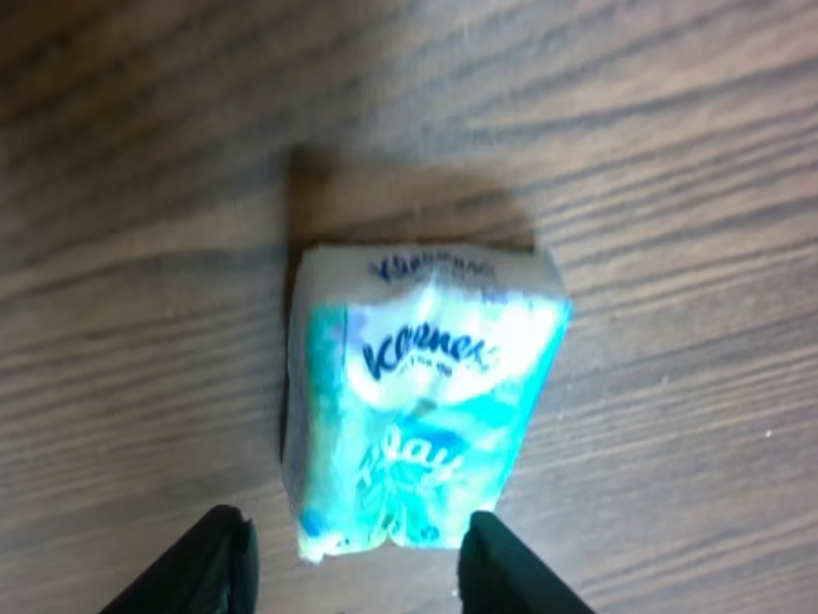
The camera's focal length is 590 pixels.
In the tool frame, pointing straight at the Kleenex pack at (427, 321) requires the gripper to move up.
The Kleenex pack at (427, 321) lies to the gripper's right.
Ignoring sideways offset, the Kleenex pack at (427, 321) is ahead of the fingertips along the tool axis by 2.4 cm.
